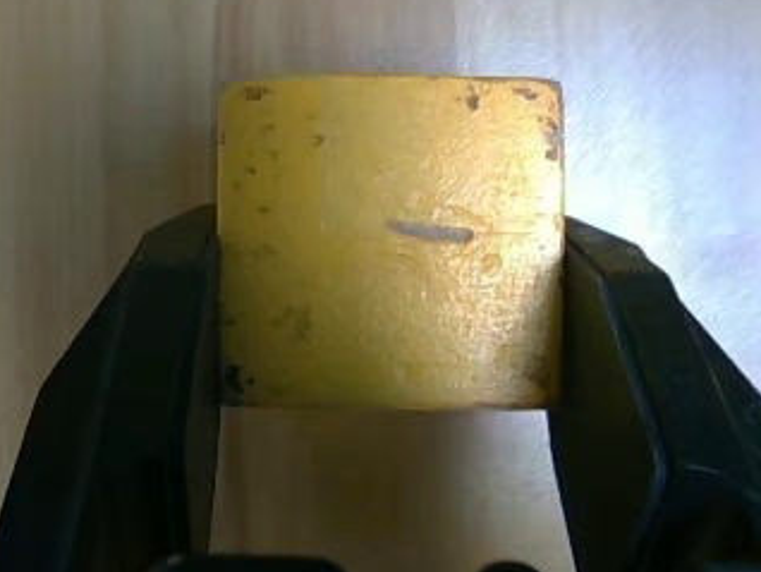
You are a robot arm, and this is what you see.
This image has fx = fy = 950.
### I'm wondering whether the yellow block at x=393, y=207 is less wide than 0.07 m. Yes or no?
yes

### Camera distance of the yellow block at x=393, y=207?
10.6 cm

